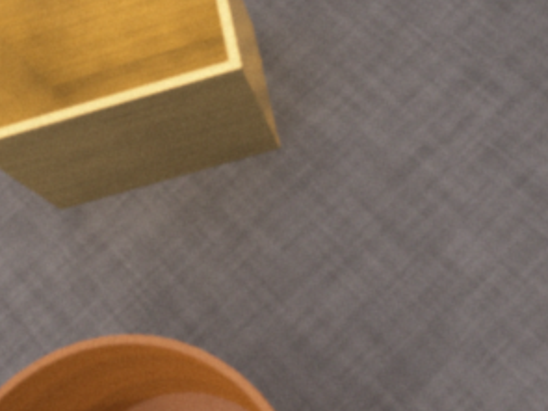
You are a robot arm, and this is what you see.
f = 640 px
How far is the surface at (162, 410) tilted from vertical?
About 90°.

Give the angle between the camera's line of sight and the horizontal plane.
About 65°.

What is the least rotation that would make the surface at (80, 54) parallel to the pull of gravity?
About 0°.

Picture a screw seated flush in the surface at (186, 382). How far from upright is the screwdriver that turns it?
About 77°.

